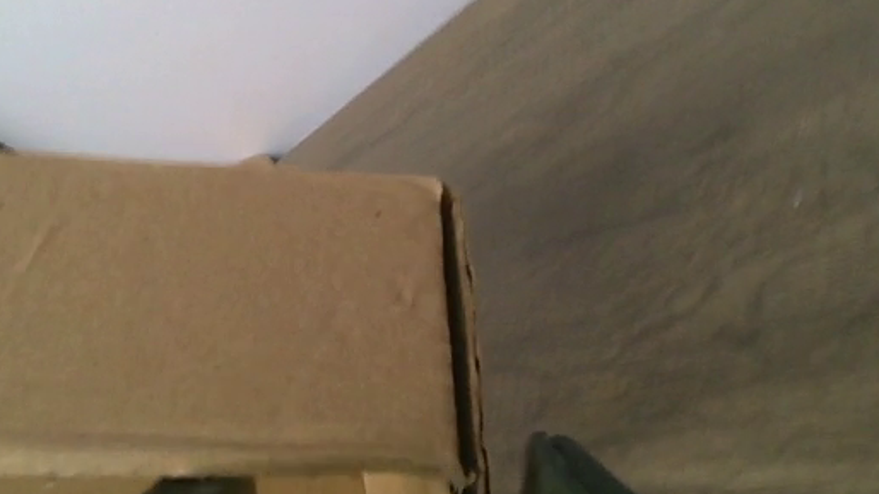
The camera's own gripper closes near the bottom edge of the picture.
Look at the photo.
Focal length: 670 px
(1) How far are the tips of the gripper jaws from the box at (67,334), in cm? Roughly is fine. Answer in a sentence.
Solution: The straight-line distance between the gripper tips and the box at (67,334) is 5 centimeters.
